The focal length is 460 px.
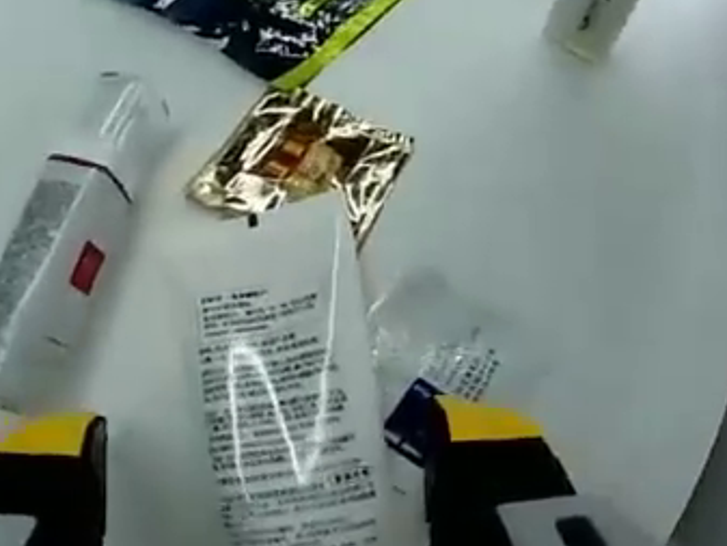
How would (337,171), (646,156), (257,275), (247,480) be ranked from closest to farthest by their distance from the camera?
(247,480) < (257,275) < (337,171) < (646,156)

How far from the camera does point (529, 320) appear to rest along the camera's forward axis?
0.500 feet

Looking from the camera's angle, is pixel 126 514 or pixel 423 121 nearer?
pixel 126 514

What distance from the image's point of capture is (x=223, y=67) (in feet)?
0.566

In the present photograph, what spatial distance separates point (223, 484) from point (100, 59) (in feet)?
0.615

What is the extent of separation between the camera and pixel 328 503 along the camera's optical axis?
0.334ft

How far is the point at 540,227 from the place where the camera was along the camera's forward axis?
6.51 inches

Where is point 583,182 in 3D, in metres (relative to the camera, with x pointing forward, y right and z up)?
(0.176, 0.096, 0.034)

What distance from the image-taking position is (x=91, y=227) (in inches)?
4.78

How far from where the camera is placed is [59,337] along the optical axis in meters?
0.114

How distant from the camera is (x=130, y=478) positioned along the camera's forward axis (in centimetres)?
11.7

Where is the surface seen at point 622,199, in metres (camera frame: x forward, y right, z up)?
(0.176, 0.116, 0.026)

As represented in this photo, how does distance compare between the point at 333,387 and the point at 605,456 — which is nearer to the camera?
the point at 333,387

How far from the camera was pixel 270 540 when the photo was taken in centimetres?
9.6

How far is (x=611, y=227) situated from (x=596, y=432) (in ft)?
0.265

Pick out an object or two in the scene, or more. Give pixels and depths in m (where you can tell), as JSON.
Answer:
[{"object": "white tube", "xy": [287, 482], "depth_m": 0.103}, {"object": "gold foil sachet", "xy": [300, 147], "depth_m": 0.162}, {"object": "white spray bottle", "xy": [50, 268], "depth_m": 0.109}, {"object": "small clear packet", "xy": [441, 342]}]

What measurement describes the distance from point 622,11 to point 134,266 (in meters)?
0.245

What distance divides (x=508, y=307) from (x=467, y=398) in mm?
34
